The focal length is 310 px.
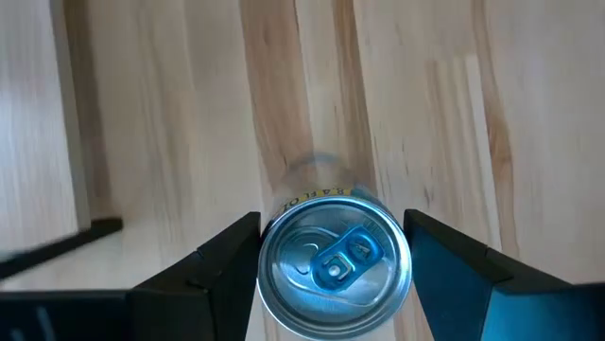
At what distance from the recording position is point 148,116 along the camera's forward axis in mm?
240

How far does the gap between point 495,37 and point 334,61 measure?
123mm

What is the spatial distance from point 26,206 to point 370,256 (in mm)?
224

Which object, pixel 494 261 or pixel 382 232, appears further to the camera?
pixel 382 232

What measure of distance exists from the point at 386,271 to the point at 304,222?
3.2cm

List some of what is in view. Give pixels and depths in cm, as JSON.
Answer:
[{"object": "slim blue-and-silver can", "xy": [333, 268], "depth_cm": 10.0}]

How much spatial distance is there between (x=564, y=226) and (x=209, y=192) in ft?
0.890

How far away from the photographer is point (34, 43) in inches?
7.79

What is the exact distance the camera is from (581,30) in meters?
0.226

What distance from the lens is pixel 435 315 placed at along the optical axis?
0.084m

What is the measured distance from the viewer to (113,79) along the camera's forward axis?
0.241 metres

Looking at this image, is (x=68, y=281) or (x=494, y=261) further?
(x=68, y=281)

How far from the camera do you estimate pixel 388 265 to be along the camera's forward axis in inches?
3.98

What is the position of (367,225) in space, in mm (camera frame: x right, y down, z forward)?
(20, 17, 99)

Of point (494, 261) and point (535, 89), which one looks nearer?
point (494, 261)

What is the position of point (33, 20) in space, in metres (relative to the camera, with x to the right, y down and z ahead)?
(-0.176, -0.100, 0.198)

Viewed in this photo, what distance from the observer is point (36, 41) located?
0.649 feet

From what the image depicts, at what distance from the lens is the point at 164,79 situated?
23.9cm
